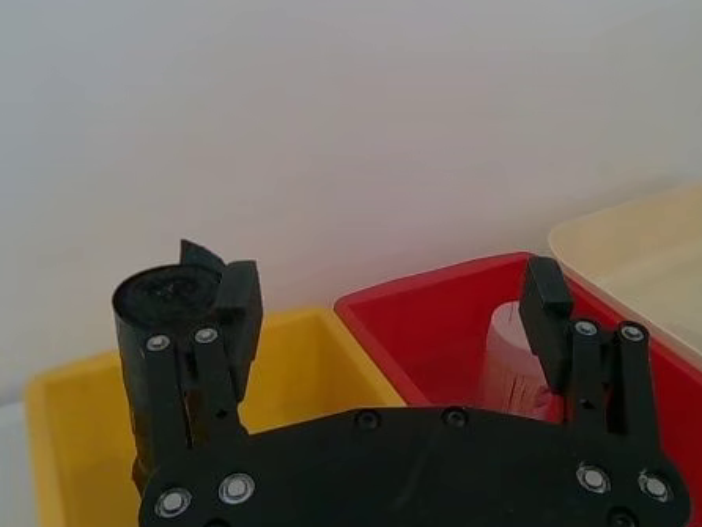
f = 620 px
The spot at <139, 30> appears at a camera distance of 36.6 cm.
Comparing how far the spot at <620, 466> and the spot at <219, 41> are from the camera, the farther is the spot at <219, 41>.
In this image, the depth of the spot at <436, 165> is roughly 51.5 cm.
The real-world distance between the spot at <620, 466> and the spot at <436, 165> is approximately 42.2 cm.
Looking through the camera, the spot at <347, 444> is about 11.6 cm away.
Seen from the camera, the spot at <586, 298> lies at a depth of 48.4 cm.
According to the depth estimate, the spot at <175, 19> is 37.0 cm from the camera.
